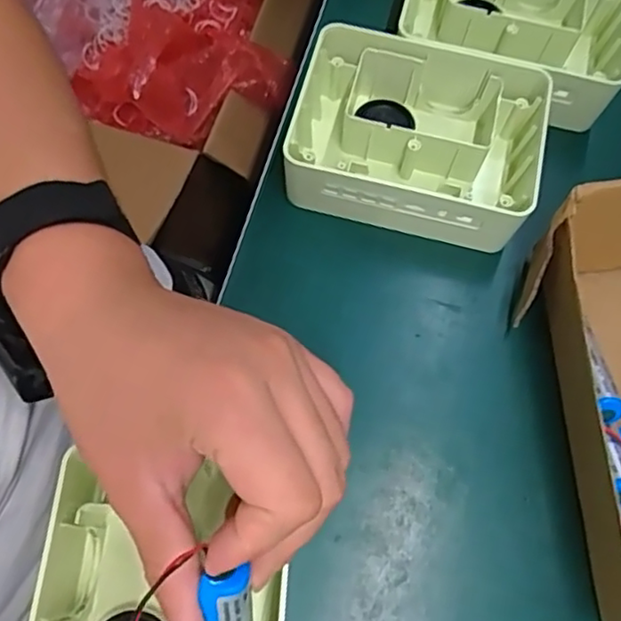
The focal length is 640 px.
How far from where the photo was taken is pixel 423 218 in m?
0.363

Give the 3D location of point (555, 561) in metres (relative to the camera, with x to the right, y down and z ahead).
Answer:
(0.123, 0.126, 0.321)

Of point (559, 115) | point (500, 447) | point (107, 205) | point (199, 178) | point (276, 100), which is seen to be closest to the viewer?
point (107, 205)

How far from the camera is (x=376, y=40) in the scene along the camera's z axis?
375 millimetres

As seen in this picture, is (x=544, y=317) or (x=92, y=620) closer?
(x=92, y=620)

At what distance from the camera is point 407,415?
0.344 m

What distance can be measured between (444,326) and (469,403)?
46 mm

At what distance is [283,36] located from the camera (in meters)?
1.179

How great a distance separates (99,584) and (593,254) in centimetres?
31.3

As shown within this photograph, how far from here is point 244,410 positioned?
21.4 centimetres

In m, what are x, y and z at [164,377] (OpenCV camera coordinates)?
(-0.051, 0.023, 0.221)

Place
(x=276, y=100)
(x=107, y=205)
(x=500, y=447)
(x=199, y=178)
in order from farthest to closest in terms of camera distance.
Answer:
(x=276, y=100) → (x=199, y=178) → (x=500, y=447) → (x=107, y=205)

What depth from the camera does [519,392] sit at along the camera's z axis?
13.74 inches

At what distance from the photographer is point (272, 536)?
221mm

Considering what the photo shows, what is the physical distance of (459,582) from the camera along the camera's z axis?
1.036ft

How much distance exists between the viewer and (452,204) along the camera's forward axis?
343mm

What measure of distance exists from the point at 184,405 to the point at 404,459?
158 millimetres

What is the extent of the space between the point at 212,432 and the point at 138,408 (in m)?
0.031

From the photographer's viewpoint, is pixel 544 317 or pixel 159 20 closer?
pixel 544 317

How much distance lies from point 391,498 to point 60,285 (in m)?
0.193

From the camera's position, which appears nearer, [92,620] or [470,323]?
[92,620]

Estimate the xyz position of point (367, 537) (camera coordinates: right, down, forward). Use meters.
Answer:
(0.029, 0.114, 0.321)
